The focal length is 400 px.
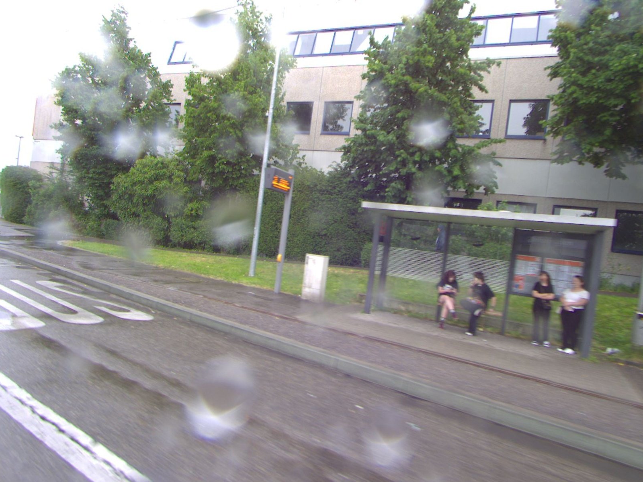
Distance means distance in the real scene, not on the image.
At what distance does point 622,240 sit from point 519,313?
1725cm

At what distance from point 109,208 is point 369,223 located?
620 inches

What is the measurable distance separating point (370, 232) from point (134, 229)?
12.7 meters

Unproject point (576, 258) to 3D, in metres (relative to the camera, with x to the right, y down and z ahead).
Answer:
(5.35, 0.36, 8.16)

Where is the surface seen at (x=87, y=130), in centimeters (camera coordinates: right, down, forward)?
(-1250, -566, 2174)

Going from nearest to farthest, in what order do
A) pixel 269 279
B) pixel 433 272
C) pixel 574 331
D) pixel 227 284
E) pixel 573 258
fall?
pixel 574 331 < pixel 573 258 < pixel 433 272 < pixel 227 284 < pixel 269 279

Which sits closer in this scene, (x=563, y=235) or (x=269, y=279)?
(x=563, y=235)

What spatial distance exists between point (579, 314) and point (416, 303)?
3659 mm

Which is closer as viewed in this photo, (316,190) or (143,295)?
(143,295)

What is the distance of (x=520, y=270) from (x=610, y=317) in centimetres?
280

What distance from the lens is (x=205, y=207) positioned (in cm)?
2028

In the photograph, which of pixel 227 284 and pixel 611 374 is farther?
pixel 227 284

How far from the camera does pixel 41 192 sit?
26084mm

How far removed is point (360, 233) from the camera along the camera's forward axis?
1670cm

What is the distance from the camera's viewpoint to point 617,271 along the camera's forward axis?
656 inches

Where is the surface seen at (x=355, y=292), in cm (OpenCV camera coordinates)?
(98, 142, 1124)

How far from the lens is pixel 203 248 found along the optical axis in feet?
65.1

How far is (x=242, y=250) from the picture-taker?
19421 millimetres

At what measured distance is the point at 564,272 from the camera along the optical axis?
8.28m

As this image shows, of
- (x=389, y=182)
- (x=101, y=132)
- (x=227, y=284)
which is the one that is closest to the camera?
(x=227, y=284)

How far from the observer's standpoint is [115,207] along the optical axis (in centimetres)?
2264

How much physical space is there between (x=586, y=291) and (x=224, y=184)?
53.1ft

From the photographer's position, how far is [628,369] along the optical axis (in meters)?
7.03
